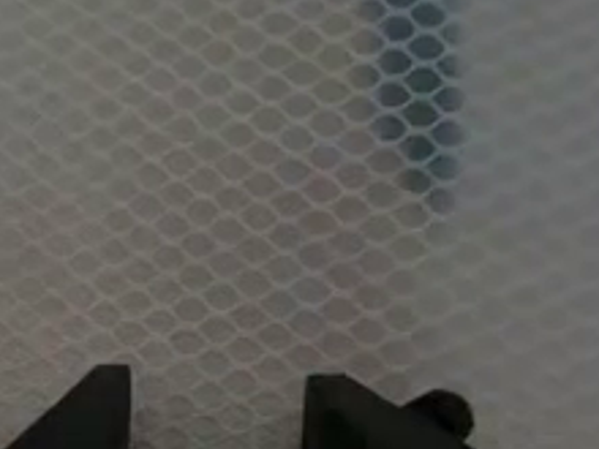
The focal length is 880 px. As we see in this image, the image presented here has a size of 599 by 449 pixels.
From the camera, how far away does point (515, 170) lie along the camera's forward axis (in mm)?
121

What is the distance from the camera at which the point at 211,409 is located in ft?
0.346

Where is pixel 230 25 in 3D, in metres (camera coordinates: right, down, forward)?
(-0.010, -0.027, 0.124)

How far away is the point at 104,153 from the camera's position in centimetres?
11.6

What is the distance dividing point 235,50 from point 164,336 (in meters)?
0.041

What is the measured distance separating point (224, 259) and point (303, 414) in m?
0.022

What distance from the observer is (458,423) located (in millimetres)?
110

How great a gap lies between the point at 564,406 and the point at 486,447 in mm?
11

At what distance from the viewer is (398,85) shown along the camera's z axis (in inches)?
4.83

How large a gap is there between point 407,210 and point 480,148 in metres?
0.013

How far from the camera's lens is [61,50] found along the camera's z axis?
120mm

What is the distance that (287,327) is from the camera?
11.1 cm

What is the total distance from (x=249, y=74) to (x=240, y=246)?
24 mm

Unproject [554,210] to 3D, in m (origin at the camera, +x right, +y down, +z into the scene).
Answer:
(0.031, -0.002, 0.120)

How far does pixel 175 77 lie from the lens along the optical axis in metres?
0.120

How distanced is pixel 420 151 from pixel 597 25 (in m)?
0.029

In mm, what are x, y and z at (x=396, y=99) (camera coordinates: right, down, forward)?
(12, -16, 122)

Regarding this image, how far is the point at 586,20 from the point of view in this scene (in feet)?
0.415
